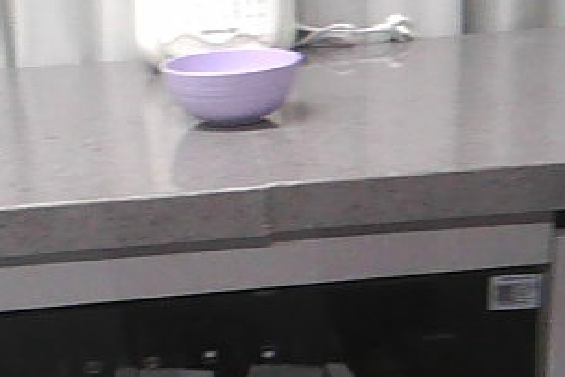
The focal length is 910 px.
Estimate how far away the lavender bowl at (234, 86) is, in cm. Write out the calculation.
Real size ~ 11.4 cm
Endpoints: (168, 86), (290, 86)
Size in the image = 290 - 168 = 122 px
Distance from the camera = focal length * real size / size in the image = 910 * 11.4 / 122 = 85.0 cm
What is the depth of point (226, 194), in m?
0.682
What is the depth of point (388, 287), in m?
0.730
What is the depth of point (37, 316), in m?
0.726
